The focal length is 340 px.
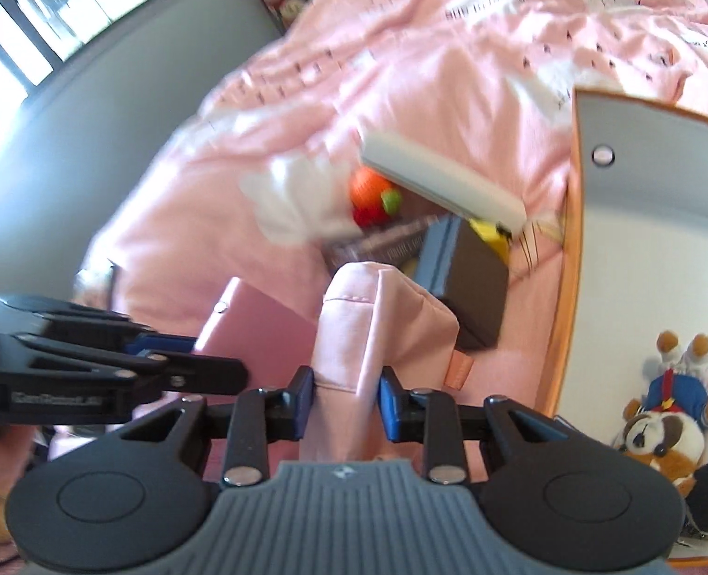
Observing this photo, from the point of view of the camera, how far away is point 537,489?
4.9 centimetres

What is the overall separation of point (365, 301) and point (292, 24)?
1933mm

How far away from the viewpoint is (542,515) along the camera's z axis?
0.140ft

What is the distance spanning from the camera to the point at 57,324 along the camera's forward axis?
132mm

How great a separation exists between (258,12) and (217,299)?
6.109 feet

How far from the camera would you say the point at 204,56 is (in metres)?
1.23

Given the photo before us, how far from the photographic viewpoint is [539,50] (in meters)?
0.33

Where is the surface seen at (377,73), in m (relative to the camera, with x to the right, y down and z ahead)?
(0.033, -0.283, 0.400)

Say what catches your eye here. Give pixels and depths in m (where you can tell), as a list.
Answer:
- soft pink fabric pouch [376,319]: 0.129 m
- open orange-sided storage box [569,305]
- pale flat slab [441,184]: 0.272 m
- plush toy [664,426]
- blue-grey box [438,254]: 0.228 m

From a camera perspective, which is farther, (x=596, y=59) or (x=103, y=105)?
(x=103, y=105)

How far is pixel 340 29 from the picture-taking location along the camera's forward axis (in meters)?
0.56

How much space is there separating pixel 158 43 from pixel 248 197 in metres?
1.42

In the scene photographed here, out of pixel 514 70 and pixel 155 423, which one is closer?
pixel 155 423

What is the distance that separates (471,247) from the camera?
9.25 inches

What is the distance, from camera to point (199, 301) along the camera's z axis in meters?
0.25

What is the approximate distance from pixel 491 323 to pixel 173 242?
0.25 m

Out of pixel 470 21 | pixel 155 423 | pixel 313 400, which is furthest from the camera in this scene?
pixel 470 21

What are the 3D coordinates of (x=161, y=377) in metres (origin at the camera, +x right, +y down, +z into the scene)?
(-0.082, 0.038, 0.129)
